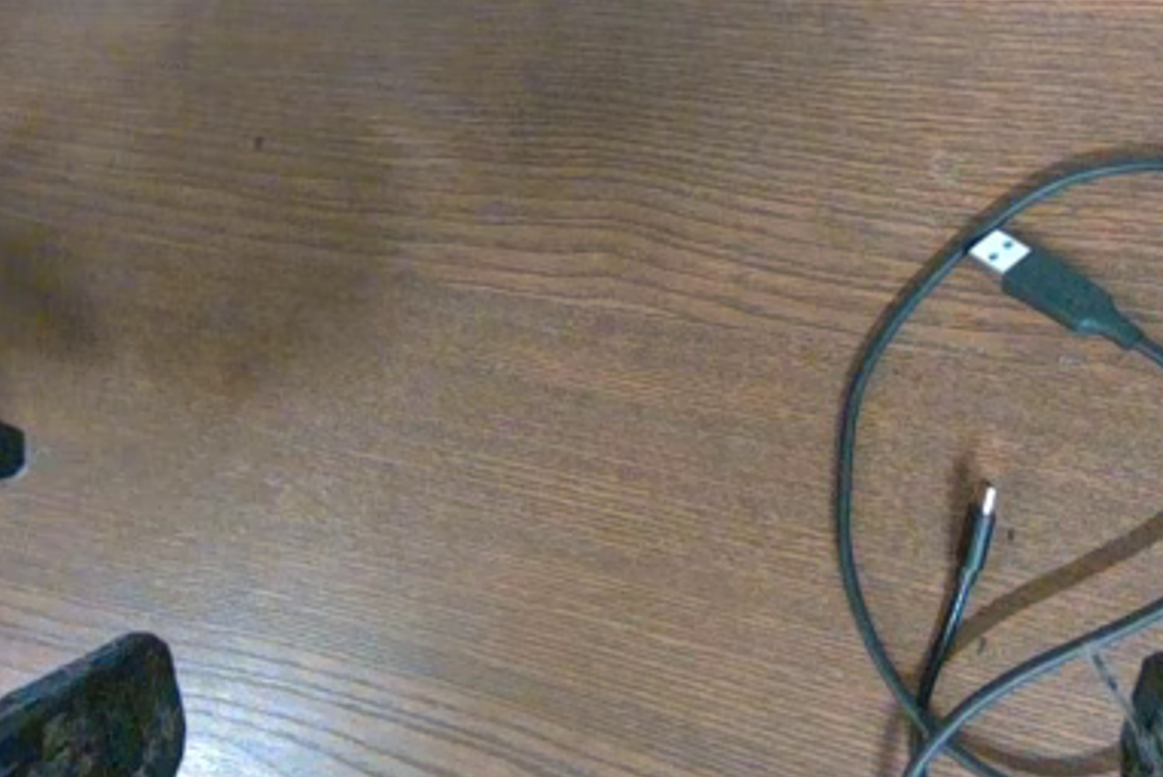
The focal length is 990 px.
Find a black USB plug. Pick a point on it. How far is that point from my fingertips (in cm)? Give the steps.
Where the fingertips would meet: pixel (658, 695), depth ≈ 9.5 cm
Black USB plug: pixel (1045, 284), depth ≈ 26.9 cm
Ahead = object depth − fingertip depth = 26.9 − 9.5 = 17.4 cm
Right of the fingertips ≈ 10.5 cm
Down from the fingertips ≈ -4.8 cm
Total distance = √(ahead² + right² + down²) = √(17.4² + 10.5² + (-4.8)²) = 20.9 cm
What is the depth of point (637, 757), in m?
0.284
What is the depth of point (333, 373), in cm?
34.1
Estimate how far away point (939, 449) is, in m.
0.275
